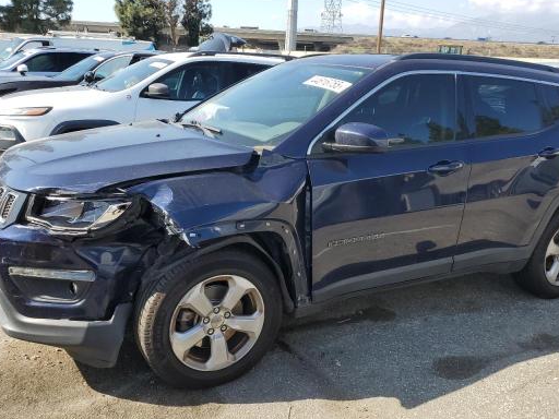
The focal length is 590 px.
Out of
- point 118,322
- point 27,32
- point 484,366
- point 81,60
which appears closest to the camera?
point 118,322

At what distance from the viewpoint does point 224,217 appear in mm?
2982

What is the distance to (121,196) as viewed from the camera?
289 centimetres

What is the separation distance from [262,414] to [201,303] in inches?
26.0

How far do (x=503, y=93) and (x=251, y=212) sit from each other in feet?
7.44

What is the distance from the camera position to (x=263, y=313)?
10.7 ft

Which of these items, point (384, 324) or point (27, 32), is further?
point (27, 32)

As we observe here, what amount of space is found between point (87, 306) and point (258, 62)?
6350 mm

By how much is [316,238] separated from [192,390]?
1079mm

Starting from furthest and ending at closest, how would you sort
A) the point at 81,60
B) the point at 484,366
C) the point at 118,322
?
the point at 81,60, the point at 484,366, the point at 118,322

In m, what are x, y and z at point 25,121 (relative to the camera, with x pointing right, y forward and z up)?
(-3.20, 7.51, 1.10)

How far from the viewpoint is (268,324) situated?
3.29 meters

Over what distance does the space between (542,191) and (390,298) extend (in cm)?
137

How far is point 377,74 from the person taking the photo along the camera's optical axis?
12.0 feet

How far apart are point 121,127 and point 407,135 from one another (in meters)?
1.91

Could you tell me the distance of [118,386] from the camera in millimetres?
3223

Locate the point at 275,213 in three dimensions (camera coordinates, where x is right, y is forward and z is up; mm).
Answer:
(-20, 3162, -21)

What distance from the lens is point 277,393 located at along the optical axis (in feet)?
10.6

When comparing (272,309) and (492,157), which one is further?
(492,157)

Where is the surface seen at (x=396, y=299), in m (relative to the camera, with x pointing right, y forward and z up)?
(0.92, 4.56, -0.70)

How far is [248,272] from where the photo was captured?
3.14 meters

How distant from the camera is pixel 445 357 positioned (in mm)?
3726

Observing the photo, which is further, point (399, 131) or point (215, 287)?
point (399, 131)
